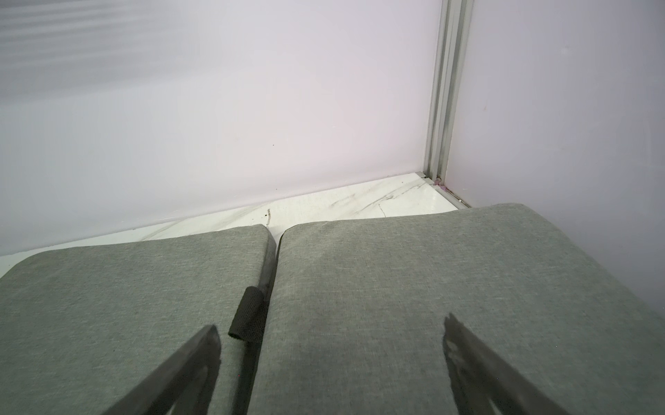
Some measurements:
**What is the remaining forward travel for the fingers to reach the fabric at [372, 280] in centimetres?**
roughly 10.2 centimeters

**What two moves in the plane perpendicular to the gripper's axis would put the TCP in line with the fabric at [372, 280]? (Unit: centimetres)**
right: 3.9 centimeters and down: 6.6 centimeters

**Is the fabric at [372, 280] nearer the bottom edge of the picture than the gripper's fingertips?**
no

